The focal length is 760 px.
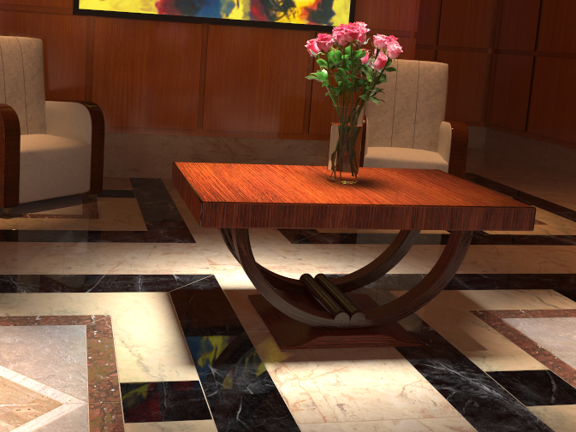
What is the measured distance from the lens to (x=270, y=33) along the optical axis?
537 centimetres

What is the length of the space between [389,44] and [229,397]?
1.31 metres

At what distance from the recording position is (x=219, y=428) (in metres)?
2.10

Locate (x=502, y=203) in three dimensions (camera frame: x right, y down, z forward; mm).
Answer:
(745, -48, 2711)

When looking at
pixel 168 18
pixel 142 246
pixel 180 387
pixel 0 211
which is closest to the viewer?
pixel 180 387

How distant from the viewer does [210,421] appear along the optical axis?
2.14 m

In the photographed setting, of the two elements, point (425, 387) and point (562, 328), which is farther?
point (562, 328)

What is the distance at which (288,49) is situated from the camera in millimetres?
5429

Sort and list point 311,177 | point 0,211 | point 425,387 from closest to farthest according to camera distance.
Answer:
point 425,387 < point 311,177 < point 0,211

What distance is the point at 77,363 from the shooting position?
7.86 feet

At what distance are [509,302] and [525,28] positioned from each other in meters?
5.08

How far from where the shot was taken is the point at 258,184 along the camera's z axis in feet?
8.87

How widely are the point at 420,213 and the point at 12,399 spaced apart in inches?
54.8

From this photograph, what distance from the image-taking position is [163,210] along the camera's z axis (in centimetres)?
448

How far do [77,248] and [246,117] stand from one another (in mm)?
2184

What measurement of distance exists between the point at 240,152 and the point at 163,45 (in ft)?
3.17

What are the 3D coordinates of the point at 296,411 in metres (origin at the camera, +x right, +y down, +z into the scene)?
(0.02, 0.56, 2.24)

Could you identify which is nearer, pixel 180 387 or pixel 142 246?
pixel 180 387

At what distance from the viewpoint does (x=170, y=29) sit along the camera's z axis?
204 inches

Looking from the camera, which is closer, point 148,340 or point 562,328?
point 148,340

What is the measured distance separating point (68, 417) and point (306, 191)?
1.08 meters

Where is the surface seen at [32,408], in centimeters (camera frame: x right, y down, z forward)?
(-70, 53, 210)

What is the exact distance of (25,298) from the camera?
2894 mm
